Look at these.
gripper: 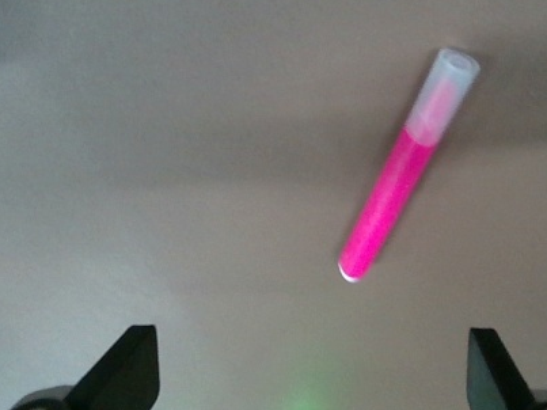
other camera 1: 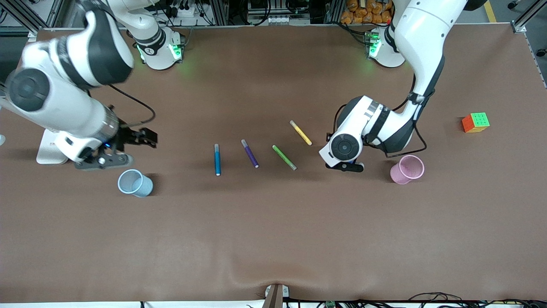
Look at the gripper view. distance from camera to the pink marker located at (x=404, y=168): 21.9cm.
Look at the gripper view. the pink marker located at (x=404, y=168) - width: 1.6cm.
